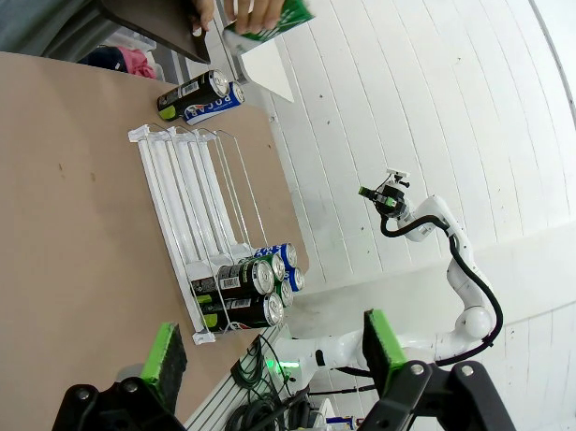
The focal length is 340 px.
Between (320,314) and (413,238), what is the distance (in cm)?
132.9

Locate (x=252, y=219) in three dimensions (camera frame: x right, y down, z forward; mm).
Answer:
(-90, 9, 862)

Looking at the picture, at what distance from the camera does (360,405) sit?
7.555ft

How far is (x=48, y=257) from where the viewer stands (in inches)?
13.02

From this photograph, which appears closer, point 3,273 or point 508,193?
point 3,273

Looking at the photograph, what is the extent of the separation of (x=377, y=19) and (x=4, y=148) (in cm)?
208.1

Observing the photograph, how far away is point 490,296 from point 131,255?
37.02 inches

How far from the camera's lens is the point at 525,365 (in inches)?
74.02

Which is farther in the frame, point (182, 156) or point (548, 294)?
point (548, 294)

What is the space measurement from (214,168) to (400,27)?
169.5 cm

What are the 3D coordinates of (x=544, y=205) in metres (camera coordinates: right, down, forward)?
(1.615, -0.068, 1.710)

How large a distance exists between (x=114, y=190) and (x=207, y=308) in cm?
24.8

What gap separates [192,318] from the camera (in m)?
0.552

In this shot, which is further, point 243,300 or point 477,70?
point 477,70

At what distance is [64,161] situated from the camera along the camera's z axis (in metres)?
0.378

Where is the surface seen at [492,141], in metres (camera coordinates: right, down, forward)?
(1.230, -0.446, 1.762)

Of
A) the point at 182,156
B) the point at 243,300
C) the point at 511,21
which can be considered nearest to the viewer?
the point at 243,300

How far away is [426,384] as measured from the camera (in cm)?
9.3

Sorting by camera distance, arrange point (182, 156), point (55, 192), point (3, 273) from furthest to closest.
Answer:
point (182, 156)
point (55, 192)
point (3, 273)

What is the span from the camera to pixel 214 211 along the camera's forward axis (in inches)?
27.12

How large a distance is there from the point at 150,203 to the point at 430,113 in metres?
1.797

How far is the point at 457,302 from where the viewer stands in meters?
1.953

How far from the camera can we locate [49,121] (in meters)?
0.360
